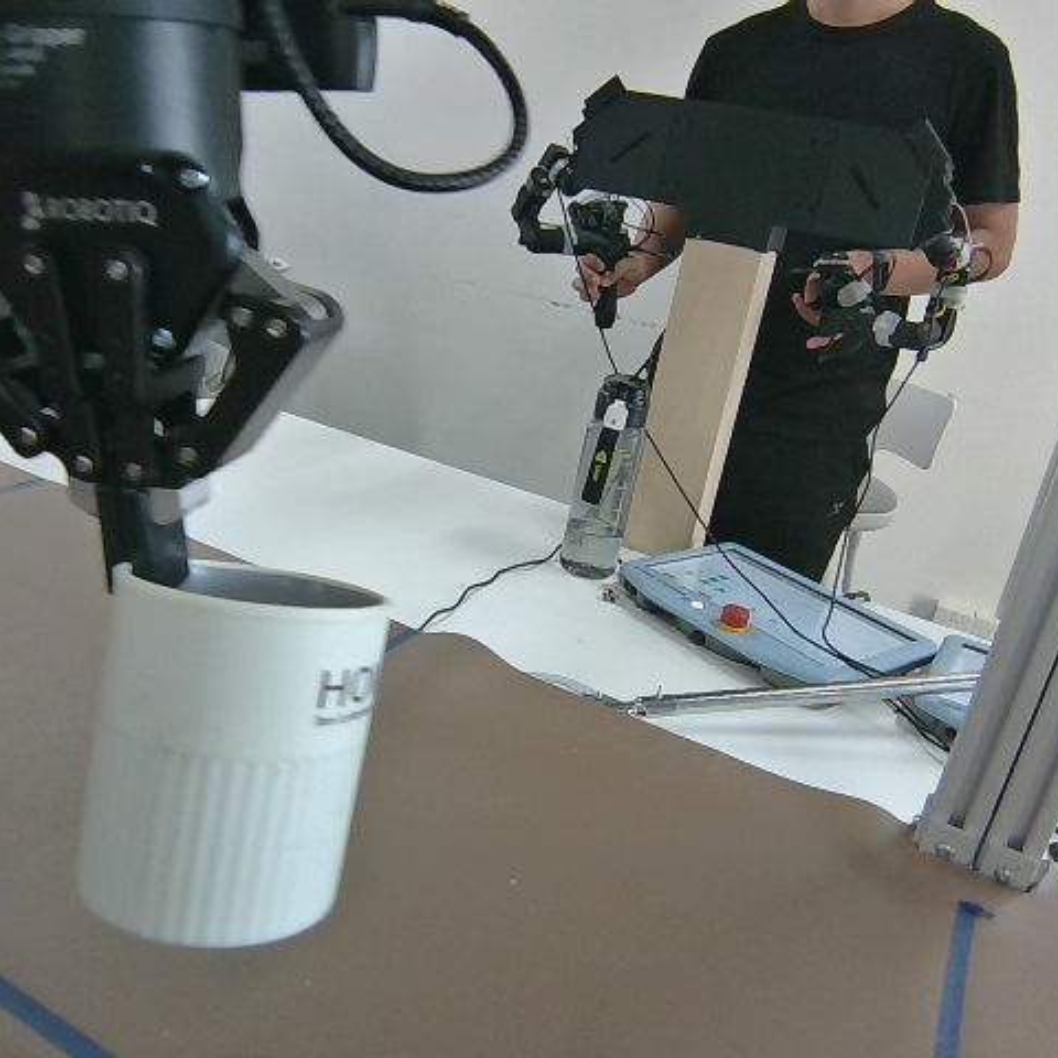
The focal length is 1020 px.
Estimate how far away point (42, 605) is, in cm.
71.0
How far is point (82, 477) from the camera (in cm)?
29.7
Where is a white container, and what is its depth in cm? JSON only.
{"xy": [241, 671], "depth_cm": 27.7}
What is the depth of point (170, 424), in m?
0.294
